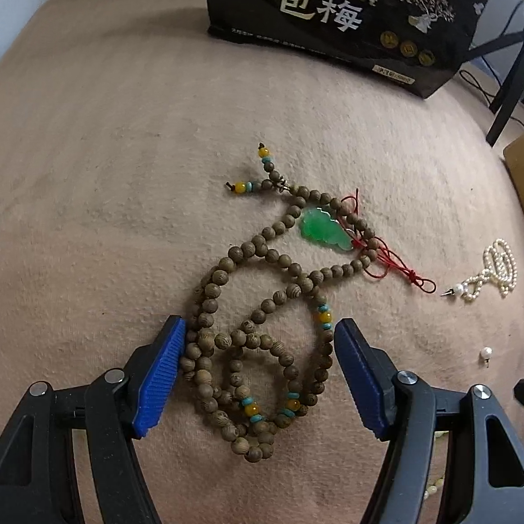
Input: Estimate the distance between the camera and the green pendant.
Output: 15 cm
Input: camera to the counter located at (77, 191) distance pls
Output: 13 cm
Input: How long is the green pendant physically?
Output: 3 cm
